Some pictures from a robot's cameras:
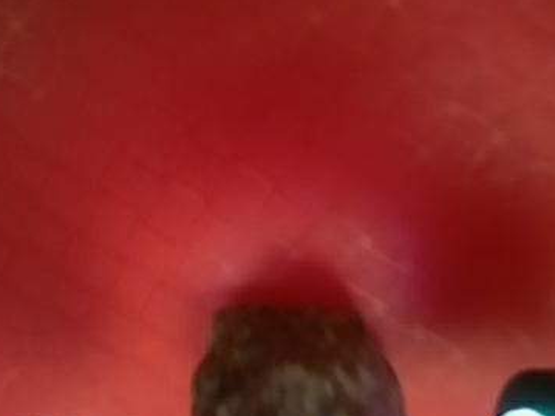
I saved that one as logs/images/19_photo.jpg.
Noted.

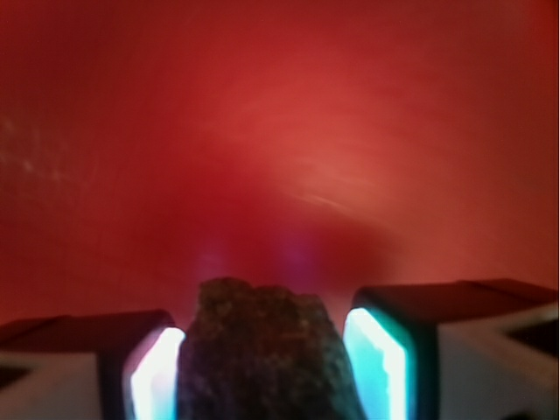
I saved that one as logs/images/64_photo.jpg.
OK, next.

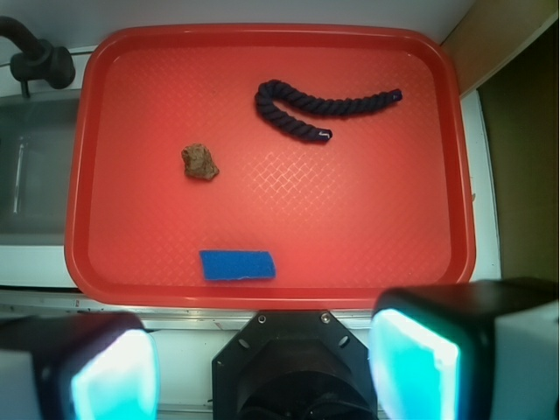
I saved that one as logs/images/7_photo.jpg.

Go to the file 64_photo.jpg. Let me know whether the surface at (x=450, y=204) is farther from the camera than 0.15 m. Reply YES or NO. NO
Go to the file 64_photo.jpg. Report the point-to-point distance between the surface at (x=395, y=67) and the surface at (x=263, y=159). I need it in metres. Somewhere around 0.051 m.
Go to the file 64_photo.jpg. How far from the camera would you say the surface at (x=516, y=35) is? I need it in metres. Looks like 0.090 m.
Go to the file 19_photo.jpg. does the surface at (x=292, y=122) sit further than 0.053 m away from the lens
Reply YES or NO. YES
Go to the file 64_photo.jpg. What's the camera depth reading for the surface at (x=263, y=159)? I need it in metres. 0.089 m from the camera.
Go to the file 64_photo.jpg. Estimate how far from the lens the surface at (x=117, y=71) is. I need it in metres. Maybe 0.081 m.
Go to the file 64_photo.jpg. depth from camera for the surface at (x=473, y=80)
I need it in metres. 0.091 m from the camera.
